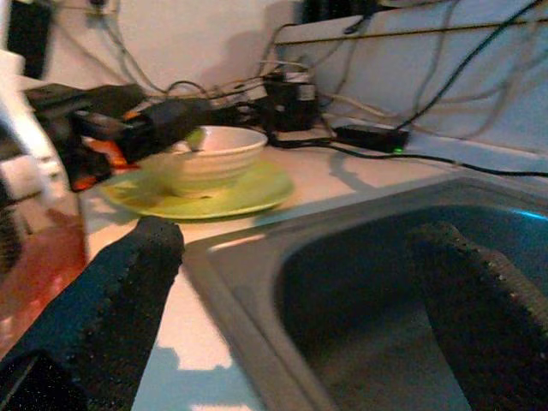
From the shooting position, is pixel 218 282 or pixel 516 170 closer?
pixel 218 282

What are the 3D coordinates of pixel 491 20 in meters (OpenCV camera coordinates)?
(0.284, -0.231, 0.436)

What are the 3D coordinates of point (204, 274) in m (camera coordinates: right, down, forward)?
(-0.049, 0.055, 0.258)

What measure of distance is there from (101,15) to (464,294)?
0.865m

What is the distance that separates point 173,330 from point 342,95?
0.647 metres

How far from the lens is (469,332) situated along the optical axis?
7.5 centimetres

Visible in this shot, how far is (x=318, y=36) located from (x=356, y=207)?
540 mm

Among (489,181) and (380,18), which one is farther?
(380,18)

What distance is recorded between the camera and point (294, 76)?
76.9cm

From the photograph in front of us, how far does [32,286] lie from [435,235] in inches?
20.28

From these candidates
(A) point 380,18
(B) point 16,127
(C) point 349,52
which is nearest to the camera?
(B) point 16,127

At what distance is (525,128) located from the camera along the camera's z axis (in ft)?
1.458

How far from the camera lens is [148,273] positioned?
0.080 metres

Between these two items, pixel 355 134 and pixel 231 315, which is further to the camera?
pixel 355 134

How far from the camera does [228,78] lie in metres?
0.898

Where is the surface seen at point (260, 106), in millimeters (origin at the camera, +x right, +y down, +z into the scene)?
(-22, -213, 779)

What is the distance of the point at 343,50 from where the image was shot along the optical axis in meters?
0.708

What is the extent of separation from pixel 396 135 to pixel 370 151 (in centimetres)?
5.0

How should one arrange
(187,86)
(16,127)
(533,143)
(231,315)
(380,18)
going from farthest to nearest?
1. (187,86)
2. (380,18)
3. (533,143)
4. (231,315)
5. (16,127)

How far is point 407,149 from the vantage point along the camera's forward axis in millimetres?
593

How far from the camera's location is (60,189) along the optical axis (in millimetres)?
193

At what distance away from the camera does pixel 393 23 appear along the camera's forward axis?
568mm

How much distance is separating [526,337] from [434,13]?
0.564 metres
